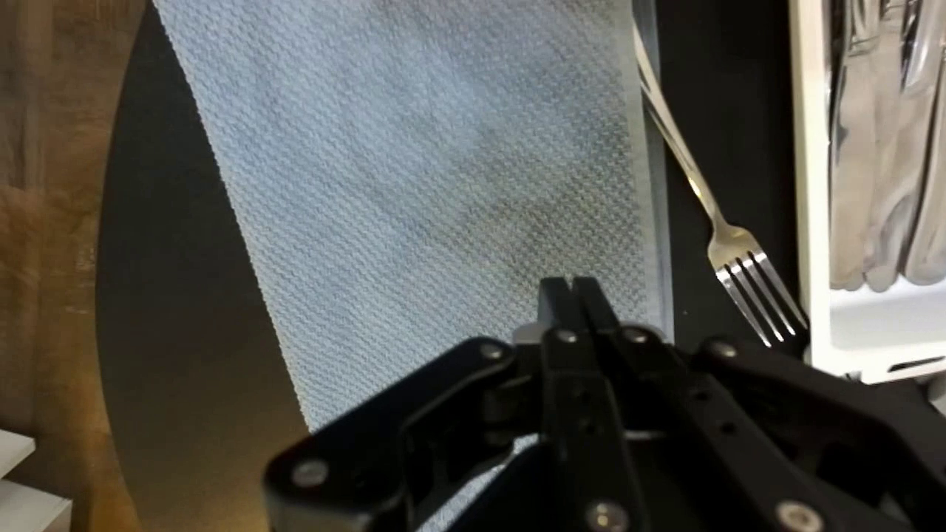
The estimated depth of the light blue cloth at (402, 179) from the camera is 264 millimetres.
